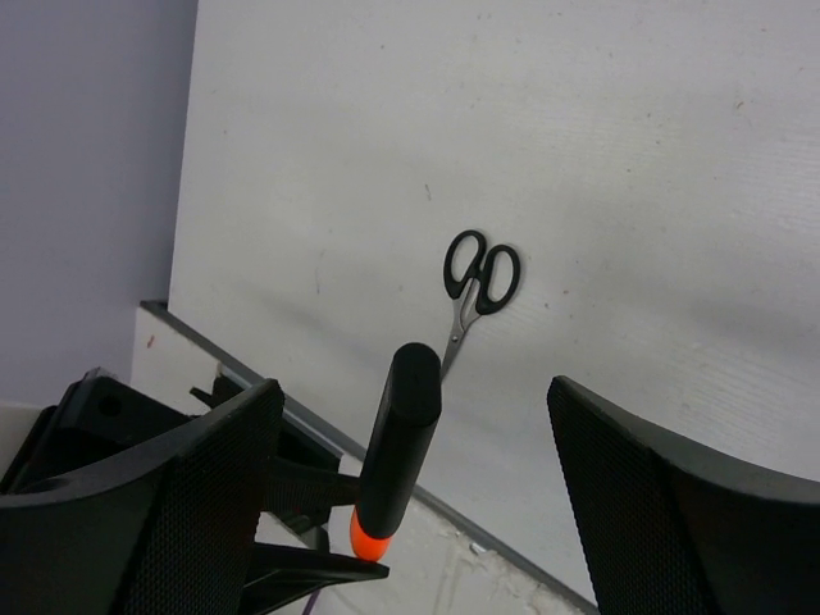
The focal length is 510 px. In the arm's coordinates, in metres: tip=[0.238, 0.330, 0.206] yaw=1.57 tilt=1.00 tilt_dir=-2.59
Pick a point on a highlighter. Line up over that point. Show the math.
Highlighter: at (400, 436)
Spot straight below the gripper: (622, 325)
Gap right in the picture ~ 0.016 m (measured parallel to the ground, though from here the point appears left of the landing spot)
Gap up in the picture ~ -0.009 m
Picture right, in the arm's axes = (cos(yaw), sin(yaw)) = (cos(1.57), sin(1.57)) = (0.001, 1.000)
Picture up, in the arm's axes = (-sin(yaw), cos(yaw)) = (-1.000, 0.001)
Move = gap right * picture right + gap up * picture up = 0.016 * (0.001, 1.000) + (-0.009) * (-1.000, 0.001) = (0.009, 0.016) m
Goal = tip + move = (0.238, 0.330) + (0.009, 0.016) = (0.247, 0.346) m
Length of the move = sqrt(0.009**2 + 0.016**2) = 0.018 m
Lined up to begin with (within 0.02 m)? 0.018 < 0.02, so yes
